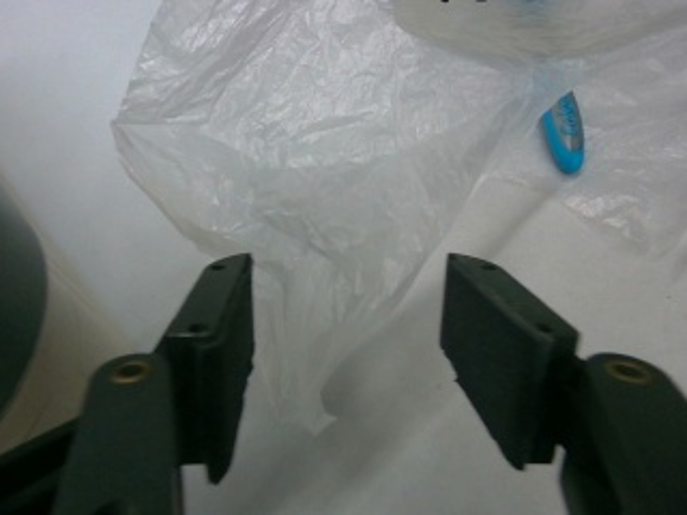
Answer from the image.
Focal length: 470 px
Input: Give me the range from the camera to the spot at pixel (400, 449).
Output: Approximately 5.4 in
Input: Can you measure the spot at pixel (284, 357) to the spot at pixel (400, 449)?
Output: Approximately 1.7 in
Input: Give me the depth of the spot at pixel (185, 350).
Output: Approximately 2.8 in
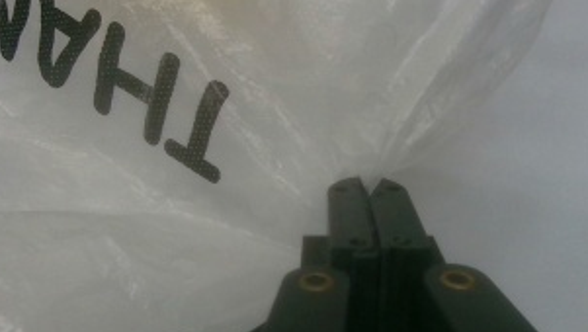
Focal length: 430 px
Input: Give me the range from the camera to the spot at pixel (555, 268).
Output: Approximately 4.7 in
Input: Can you measure the spot at pixel (528, 166) to the spot at pixel (542, 309)?
Output: Approximately 1.8 in
Input: Give me the depth of the spot at pixel (555, 114).
Output: Approximately 5.4 in
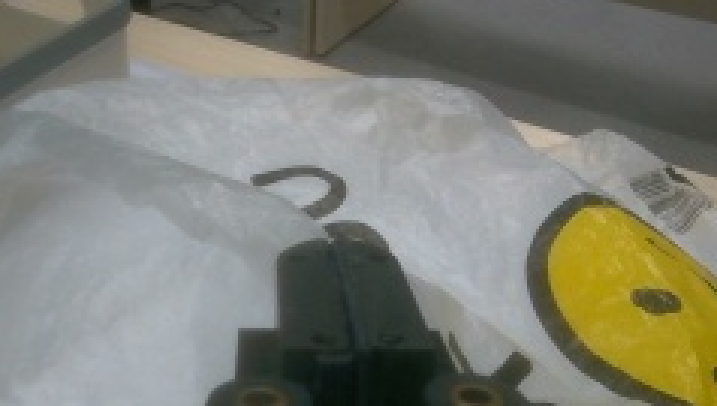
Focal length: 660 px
Input: Give me the range from the camera to the spot at pixel (667, 19).
Output: Approximately 91.0 in
Input: Can you measure the spot at pixel (326, 278) to the spot at pixel (564, 91)?
Output: Approximately 75.6 in
Input: Give me the depth of the spot at pixel (387, 389).
Output: Approximately 3.1 in
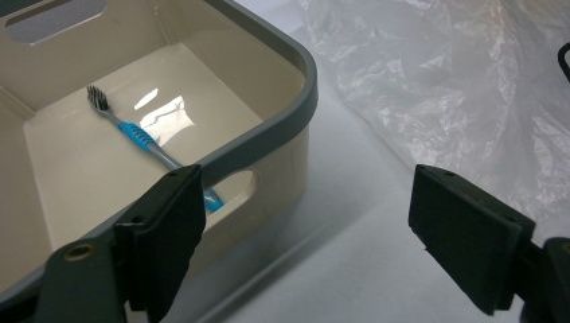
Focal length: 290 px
Input: Give me the range from the camera to the spot at pixel (389, 263).
Output: Approximately 6.6 in
Input: Can you measure the spot at pixel (389, 263) to the spot at pixel (213, 179)?
Output: Approximately 4.5 in
Input: Give me the depth of the spot at pixel (340, 264).
Output: Approximately 6.7 in
